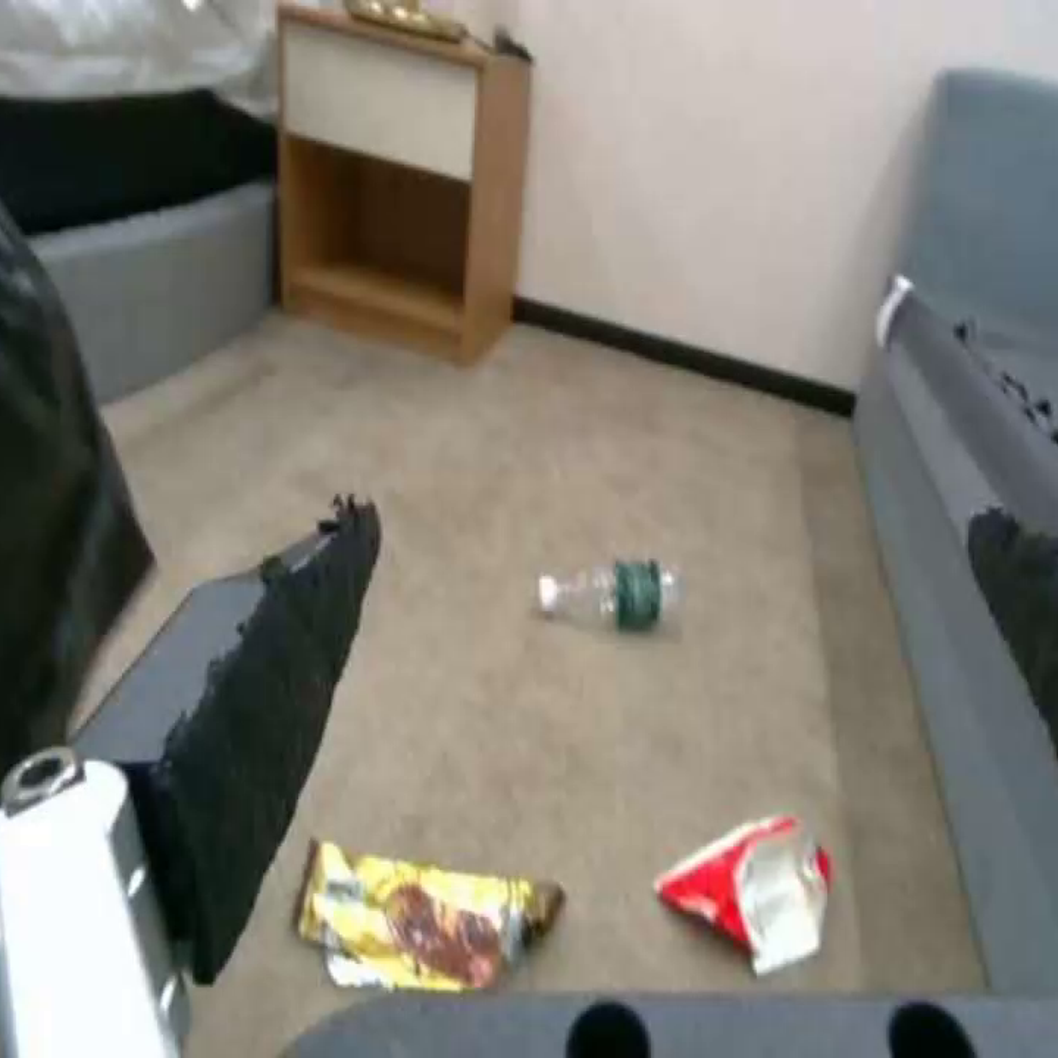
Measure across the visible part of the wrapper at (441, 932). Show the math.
Physical size ≈ 17.0 cm
Edges: (297, 907), (523, 947)
Size in the image = √((523 − 297)² + (947 − 907)²) = 230 px
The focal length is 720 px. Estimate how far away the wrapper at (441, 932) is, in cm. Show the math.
Depth = focal length × physical size / size in the image = 720 × 17.0 / 230 = 53.2 cm
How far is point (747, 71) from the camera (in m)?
1.469
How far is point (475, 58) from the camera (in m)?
1.250
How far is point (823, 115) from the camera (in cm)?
147.3
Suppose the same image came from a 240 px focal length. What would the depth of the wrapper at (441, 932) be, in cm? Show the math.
Depth = focal length × physical size / size in the image = 240 × 17.0 / 230 = 17.7 cm
